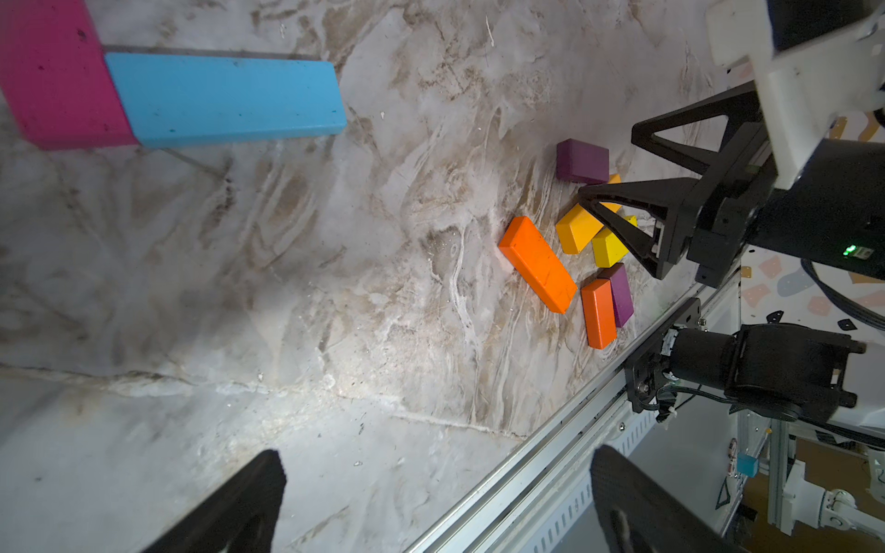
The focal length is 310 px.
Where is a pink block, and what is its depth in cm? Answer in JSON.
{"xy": [90, 125], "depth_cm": 11.5}
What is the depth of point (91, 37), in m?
0.11
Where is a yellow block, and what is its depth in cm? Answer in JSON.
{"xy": [610, 250], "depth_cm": 30.5}
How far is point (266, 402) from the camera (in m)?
0.16
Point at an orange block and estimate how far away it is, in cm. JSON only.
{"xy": [523, 246], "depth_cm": 24.0}
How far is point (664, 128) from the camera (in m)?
0.23
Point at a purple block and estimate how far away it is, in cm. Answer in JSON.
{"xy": [582, 160], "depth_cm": 27.0}
